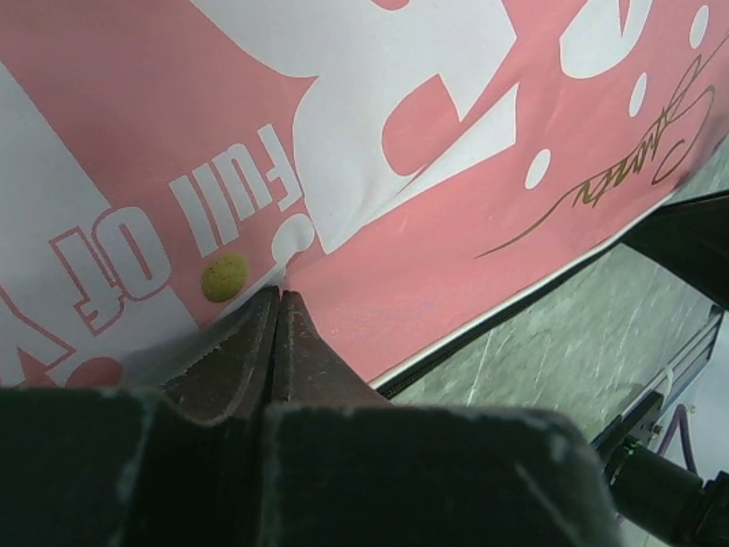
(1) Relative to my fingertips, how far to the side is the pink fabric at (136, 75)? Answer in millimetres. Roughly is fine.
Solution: left by 27
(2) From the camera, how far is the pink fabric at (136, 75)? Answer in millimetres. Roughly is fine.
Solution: 104
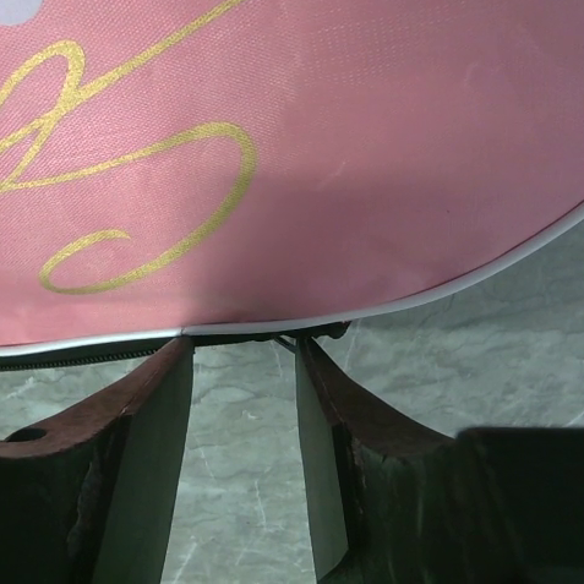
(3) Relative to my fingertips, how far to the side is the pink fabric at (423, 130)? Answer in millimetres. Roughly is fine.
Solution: right by 39
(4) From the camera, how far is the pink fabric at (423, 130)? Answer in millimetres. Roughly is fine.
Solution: 99
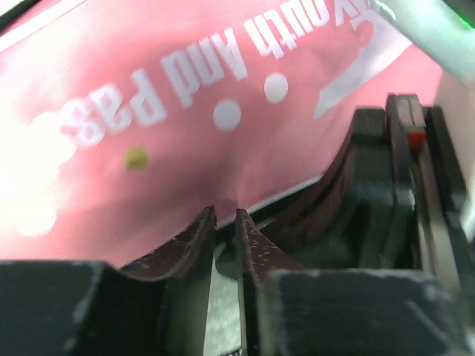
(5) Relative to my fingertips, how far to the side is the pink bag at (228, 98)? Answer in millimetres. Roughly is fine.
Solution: right by 1
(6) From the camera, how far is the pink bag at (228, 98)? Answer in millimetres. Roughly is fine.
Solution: 147
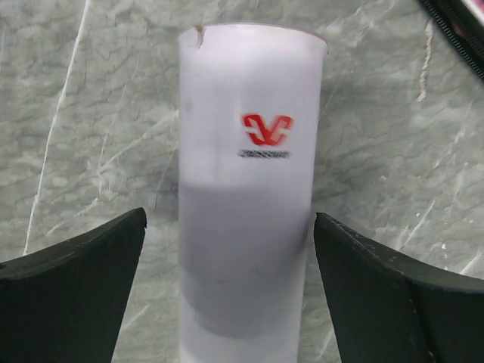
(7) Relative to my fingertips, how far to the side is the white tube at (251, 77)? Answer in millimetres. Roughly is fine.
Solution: right by 10
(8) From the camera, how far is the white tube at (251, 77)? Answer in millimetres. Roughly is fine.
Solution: 111
